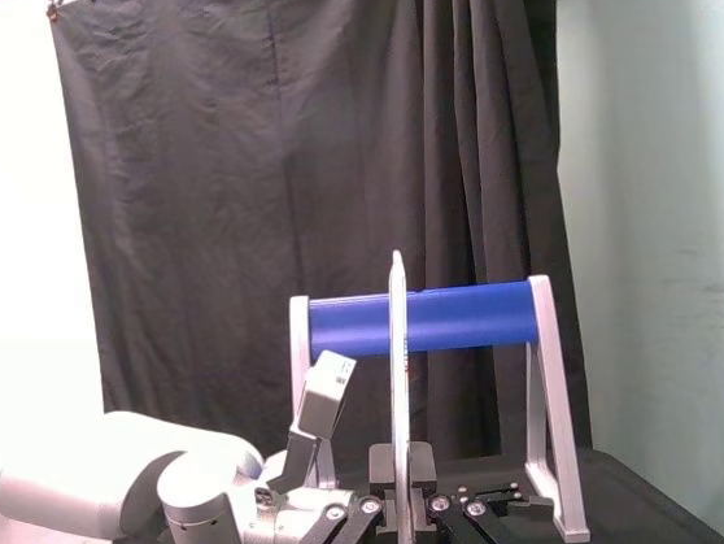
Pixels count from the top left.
lens-to-spot at (709, 7) distance (metres): 0.80
the spot at (369, 30) depth (from camera) (metres): 1.24
Euclidean the spot at (48, 214)–the spot at (44, 116) (metres): 0.42
the spot at (711, 494) or the spot at (388, 236) nearer camera: spot at (711, 494)
d(the spot at (388, 236), the spot at (709, 7)) (metres): 0.74
